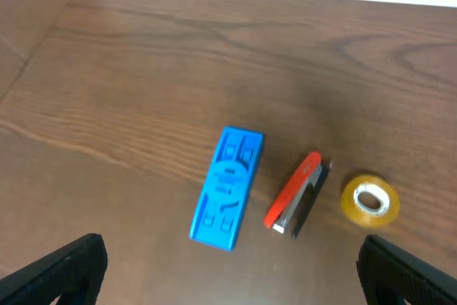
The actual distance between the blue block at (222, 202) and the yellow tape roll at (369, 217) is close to 16 cm.
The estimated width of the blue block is 5 cm.
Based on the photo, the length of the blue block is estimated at 14 cm.
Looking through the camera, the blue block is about 32 cm away.
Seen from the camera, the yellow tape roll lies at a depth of 29 cm.
